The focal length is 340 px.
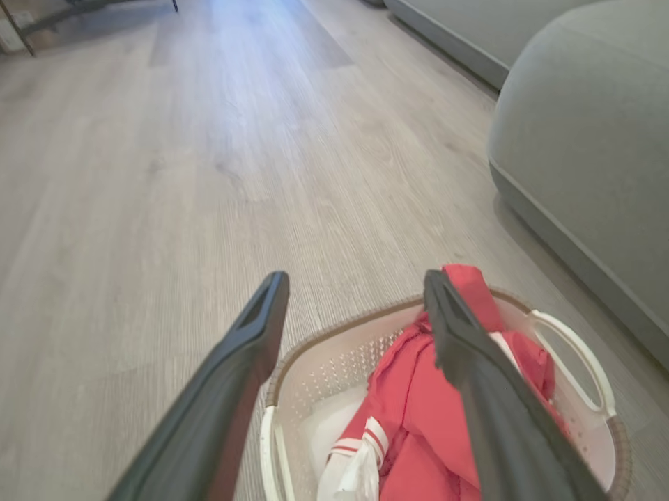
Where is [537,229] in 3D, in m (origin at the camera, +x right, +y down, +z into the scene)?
(0.331, -0.035, 0.526)

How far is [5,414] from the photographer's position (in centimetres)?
51.6

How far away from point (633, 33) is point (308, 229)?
1.845 feet

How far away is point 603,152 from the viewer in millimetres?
365

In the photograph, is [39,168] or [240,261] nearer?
[240,261]

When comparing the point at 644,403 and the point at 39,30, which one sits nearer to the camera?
the point at 644,403

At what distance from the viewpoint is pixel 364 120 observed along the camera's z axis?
927 millimetres

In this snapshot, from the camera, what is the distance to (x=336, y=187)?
756 mm

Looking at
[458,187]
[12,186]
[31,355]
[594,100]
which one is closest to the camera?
[594,100]

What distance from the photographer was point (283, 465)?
12.04 inches

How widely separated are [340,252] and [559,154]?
0.384 metres

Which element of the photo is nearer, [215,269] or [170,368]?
[170,368]

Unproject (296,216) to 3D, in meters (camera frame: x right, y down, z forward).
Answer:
(-0.078, -0.072, 0.709)

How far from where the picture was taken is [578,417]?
30.6cm

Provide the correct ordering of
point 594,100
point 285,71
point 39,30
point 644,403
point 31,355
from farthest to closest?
point 39,30, point 285,71, point 31,355, point 644,403, point 594,100

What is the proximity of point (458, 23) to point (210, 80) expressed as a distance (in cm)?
83.6

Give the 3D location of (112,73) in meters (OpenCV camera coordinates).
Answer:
(-0.846, -0.677, 1.319)

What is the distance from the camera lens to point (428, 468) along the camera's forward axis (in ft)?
1.001

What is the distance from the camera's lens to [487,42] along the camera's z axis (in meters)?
0.846

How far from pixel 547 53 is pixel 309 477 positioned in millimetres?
593

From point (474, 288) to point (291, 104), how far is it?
0.874 meters

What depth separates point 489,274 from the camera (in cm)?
56.5

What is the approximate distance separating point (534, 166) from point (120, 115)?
117.0 cm
